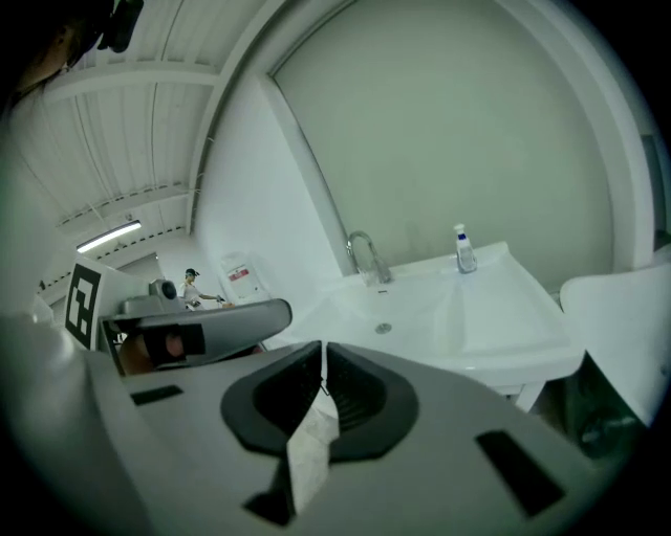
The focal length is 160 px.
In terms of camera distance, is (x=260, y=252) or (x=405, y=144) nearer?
(x=405, y=144)

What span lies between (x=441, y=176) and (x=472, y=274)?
466 millimetres

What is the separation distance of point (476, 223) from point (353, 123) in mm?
819

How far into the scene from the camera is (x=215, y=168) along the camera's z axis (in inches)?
58.23

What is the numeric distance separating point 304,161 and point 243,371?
3.553 ft

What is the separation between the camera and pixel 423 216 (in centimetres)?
69.7

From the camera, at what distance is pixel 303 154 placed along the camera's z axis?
0.88 metres

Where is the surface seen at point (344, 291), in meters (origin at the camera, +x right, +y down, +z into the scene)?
(0.070, 0.125, 0.823)

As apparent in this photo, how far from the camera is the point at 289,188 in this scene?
92.8 centimetres

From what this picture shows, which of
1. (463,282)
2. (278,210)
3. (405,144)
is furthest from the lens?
(278,210)

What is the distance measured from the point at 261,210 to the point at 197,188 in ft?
6.83

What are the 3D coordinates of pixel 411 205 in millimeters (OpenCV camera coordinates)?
(400, -310, 710)

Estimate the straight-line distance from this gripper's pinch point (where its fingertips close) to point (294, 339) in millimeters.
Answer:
497

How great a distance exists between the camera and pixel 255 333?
0.319ft

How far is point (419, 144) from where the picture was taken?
0.58 meters

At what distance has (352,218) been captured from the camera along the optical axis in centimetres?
92.4

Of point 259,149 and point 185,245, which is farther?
point 185,245

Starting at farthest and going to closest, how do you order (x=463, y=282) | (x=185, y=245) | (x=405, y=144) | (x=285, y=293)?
(x=185, y=245), (x=285, y=293), (x=405, y=144), (x=463, y=282)

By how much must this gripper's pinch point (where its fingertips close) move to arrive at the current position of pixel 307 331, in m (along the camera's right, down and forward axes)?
(-0.085, 0.198, 0.492)

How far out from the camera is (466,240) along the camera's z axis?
1.439ft

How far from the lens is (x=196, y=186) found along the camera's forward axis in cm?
200.1

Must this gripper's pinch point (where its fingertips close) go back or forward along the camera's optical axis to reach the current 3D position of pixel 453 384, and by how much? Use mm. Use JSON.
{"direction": "back", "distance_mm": 58}

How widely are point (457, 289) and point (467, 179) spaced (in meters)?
0.51

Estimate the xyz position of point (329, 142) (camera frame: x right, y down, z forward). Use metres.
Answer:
(-0.008, -0.763, 0.821)

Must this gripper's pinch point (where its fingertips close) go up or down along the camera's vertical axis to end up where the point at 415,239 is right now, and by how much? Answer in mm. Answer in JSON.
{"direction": "up", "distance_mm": 201}

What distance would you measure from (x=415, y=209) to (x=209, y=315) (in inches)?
33.76
